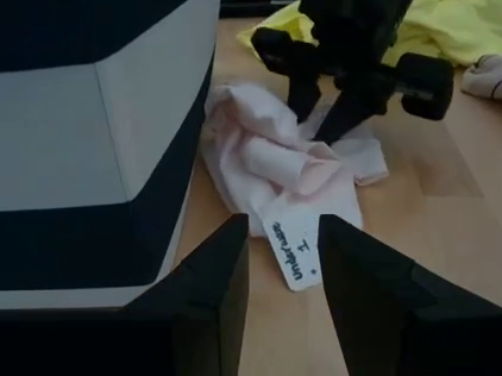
**Question:** Check: the paper tag lies to the left of the end effector? Return a boolean.
**Answer:** false

**Question:** I need the approach-axis distance from the fingertips to the paper tag.
**Answer:** 12.4 centimeters

**Question:** What is the up/down distance the TCP must travel in the tool frame to align with the paper tag?
**Answer:** 8.4 centimeters down

